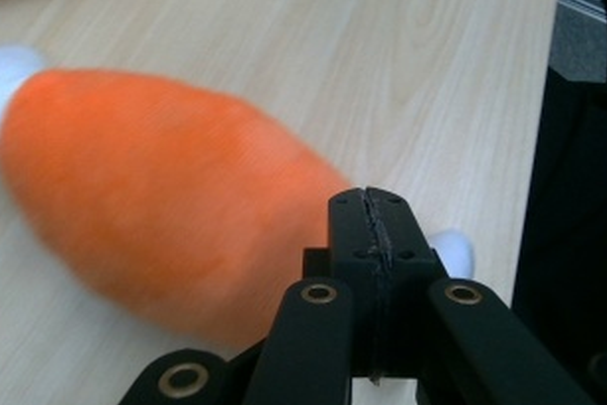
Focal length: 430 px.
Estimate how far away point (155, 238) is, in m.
0.13
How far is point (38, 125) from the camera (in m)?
0.14
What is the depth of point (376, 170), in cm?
18.7
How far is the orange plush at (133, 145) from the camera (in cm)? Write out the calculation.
Real size ≈ 6.9 cm
Edge pixels: (59, 256), (176, 81)
Size in pixels = sqrt((176 - 59)^2 + (256 - 81)^2) = 211 px
Depth = focal length * real size / size in pixels = 430 * 6.9 / 211 = 14.1 cm
